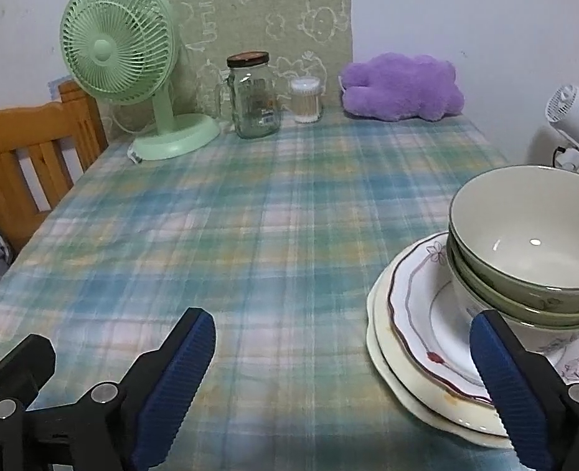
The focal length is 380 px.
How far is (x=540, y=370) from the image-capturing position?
7.5cm

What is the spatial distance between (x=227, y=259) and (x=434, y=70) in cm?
51.2

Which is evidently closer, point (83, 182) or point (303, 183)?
point (303, 183)

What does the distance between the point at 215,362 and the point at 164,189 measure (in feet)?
1.042

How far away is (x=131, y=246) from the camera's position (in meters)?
0.436

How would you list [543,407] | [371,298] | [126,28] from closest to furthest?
[543,407] → [371,298] → [126,28]

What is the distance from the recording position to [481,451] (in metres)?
0.206

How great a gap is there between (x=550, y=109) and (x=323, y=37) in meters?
0.477

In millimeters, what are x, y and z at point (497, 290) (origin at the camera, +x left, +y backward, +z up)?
(-106, -176, -30)

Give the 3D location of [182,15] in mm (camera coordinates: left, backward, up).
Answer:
(222, -640, 419)

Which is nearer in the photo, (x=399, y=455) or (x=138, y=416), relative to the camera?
(x=138, y=416)

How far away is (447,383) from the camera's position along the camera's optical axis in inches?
7.92

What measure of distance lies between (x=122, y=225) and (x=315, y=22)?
0.500m

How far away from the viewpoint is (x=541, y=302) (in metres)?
0.157

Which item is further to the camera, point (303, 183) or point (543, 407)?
point (303, 183)

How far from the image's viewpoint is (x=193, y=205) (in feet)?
1.618

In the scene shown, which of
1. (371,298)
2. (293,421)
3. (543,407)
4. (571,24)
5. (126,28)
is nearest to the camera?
(543,407)

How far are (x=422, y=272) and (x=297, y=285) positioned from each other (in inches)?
4.79

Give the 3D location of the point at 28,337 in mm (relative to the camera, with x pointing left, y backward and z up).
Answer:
(106, -124, -42)

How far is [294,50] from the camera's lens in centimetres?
68.2

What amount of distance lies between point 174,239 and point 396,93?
0.455m

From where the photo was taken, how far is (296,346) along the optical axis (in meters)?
0.304

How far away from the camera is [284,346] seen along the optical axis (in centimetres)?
30.6
